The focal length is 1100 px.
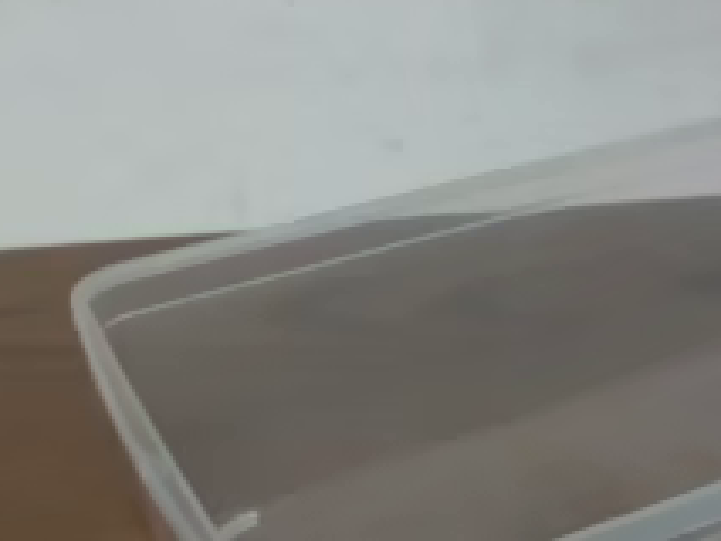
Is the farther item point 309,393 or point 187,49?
point 187,49

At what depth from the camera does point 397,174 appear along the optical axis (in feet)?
2.03

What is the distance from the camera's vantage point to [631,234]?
0.43 metres

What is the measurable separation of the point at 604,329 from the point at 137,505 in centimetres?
19.7

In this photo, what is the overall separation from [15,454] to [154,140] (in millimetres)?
223

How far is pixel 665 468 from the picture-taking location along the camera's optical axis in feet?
1.34

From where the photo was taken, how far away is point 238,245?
355mm

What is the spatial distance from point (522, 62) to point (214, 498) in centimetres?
31.5

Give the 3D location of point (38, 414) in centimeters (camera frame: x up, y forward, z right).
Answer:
(-6.3, 46.7, -14.0)

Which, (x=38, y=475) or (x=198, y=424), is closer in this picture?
(x=198, y=424)

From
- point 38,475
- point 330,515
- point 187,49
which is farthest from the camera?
point 187,49

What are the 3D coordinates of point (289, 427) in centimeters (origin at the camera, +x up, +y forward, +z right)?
(-5.7, 38.9, -2.6)

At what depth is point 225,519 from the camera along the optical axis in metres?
0.39

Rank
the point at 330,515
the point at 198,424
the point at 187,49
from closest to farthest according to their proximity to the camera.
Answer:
the point at 198,424
the point at 330,515
the point at 187,49

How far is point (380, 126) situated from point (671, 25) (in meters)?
0.16

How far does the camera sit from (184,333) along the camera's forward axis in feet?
1.15

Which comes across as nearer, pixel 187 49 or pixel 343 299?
pixel 343 299

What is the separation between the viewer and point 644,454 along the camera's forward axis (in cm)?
41.5

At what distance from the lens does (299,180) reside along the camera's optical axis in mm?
619

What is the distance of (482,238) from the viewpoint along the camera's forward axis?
402 mm

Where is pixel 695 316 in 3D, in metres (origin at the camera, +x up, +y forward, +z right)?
(-0.020, 0.464, 0.138)

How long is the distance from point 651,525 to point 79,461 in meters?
0.27

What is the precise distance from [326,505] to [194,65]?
283 mm
